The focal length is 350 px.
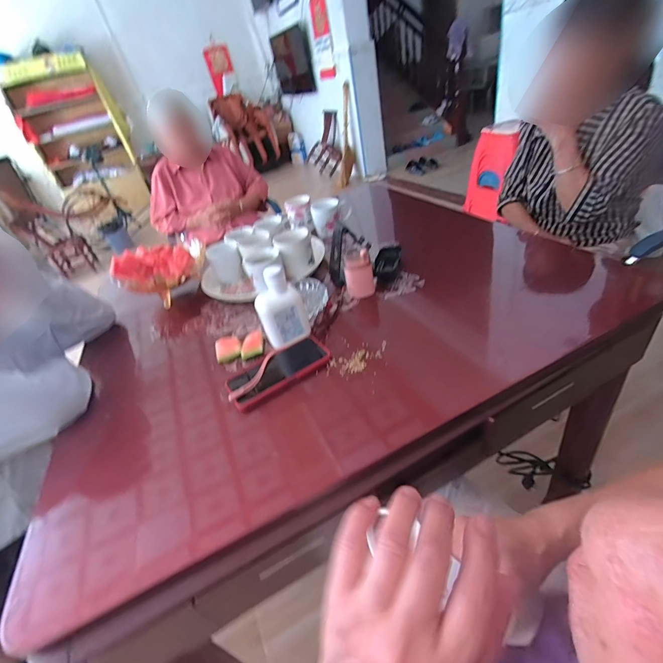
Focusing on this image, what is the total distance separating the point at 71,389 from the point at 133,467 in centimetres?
37.6

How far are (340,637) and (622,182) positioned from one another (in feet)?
3.608

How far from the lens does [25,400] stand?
52.2 centimetres

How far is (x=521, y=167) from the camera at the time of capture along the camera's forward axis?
1055 mm

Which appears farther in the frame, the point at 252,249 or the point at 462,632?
the point at 252,249

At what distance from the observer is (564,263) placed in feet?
3.484

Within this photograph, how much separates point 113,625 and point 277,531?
179 mm

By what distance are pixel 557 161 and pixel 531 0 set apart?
1445mm

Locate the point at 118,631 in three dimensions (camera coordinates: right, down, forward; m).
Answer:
(-0.216, 0.305, 0.351)

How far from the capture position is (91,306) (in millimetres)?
740

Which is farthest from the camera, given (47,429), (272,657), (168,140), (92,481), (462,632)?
(168,140)

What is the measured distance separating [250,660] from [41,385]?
2.780ft

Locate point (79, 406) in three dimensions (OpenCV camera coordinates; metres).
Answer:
(-0.417, 0.124, 0.572)

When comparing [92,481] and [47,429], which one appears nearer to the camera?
[47,429]

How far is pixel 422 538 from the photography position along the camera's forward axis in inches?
7.15

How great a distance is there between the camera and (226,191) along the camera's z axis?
62.29 inches

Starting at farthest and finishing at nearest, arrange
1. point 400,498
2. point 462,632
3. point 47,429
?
1. point 47,429
2. point 400,498
3. point 462,632

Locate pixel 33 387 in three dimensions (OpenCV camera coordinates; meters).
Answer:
(-0.456, 0.086, 0.529)

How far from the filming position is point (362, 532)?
0.194m

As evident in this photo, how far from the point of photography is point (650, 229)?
3.765ft

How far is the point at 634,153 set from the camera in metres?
0.831

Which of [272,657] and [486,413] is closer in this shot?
[486,413]

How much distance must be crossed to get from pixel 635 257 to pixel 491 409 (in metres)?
0.707
